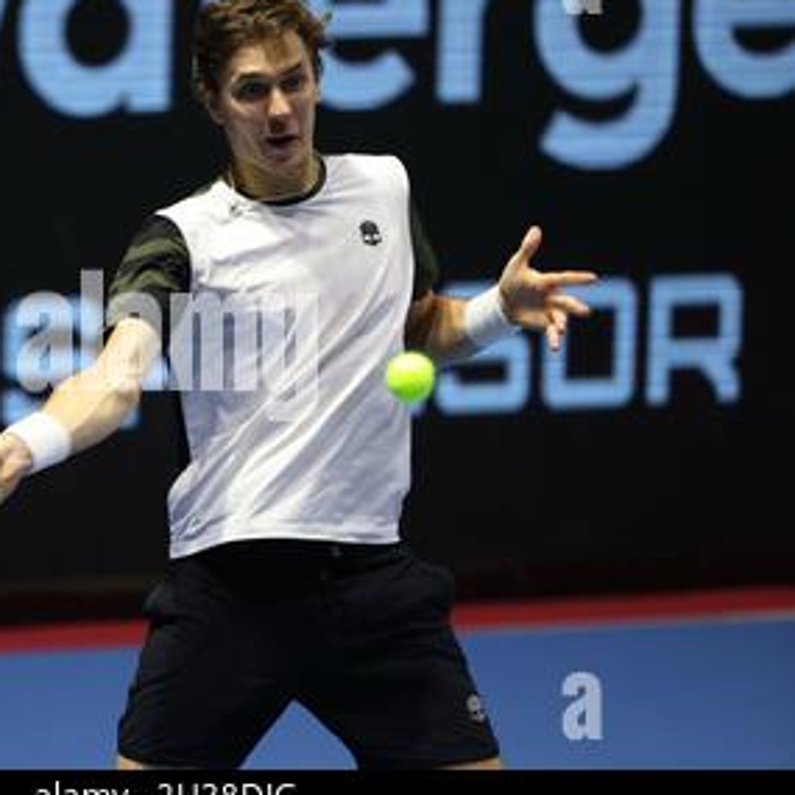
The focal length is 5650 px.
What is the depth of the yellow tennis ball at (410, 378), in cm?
1050.0
